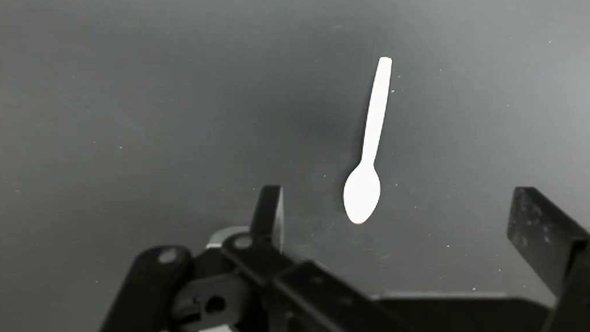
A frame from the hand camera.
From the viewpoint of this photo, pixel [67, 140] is 389 millimetres away.
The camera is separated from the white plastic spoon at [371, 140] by 368 millimetres.
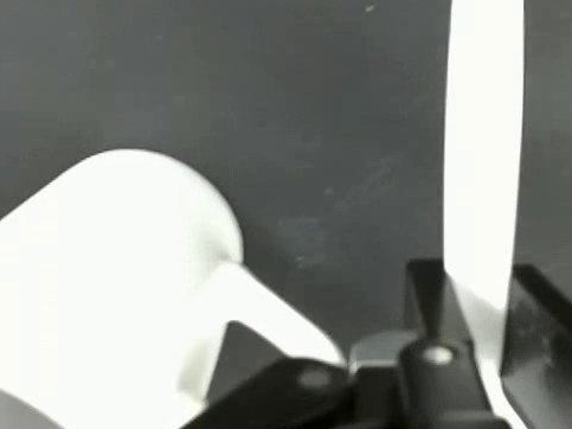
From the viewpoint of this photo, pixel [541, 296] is 148 millimetres away.
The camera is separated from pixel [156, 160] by 287 millimetres.
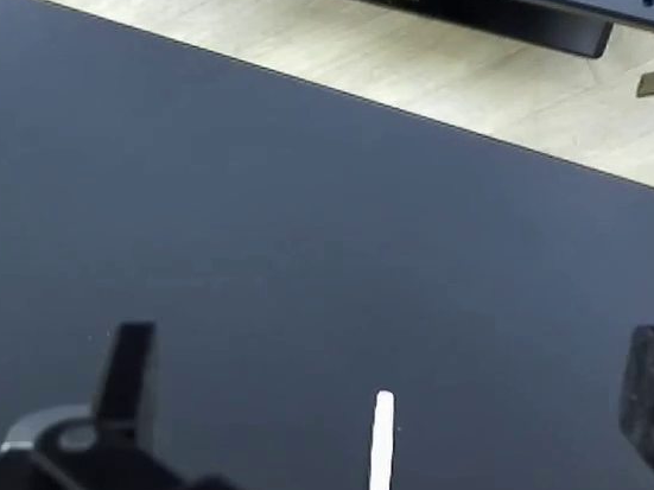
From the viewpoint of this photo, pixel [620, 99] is 1252 millimetres away.
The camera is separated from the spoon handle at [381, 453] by 634 millimetres.
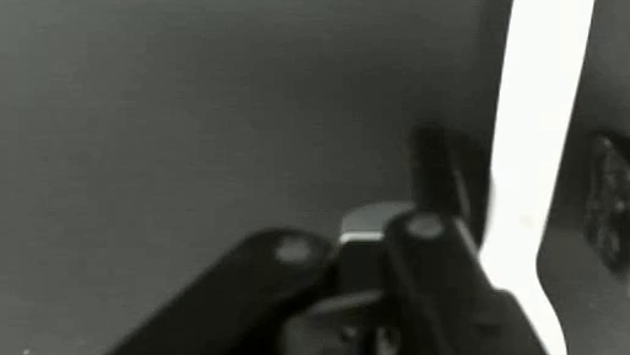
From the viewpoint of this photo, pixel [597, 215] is 170 millimetres away.
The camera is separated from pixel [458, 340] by 96 millimetres.
